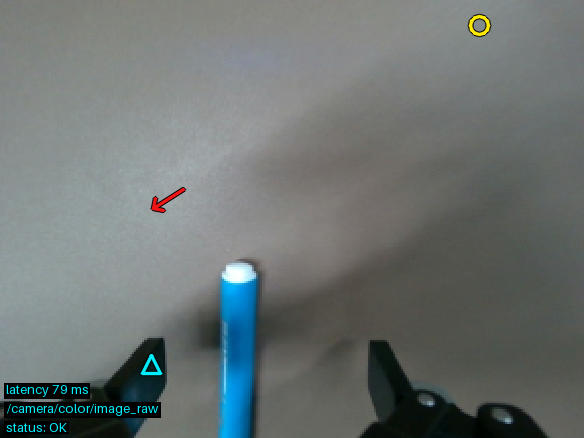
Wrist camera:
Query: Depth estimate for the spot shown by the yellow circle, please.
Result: 141 mm
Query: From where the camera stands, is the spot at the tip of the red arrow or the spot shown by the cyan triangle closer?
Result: the spot shown by the cyan triangle
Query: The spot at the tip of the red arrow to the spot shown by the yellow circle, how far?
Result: 158 mm
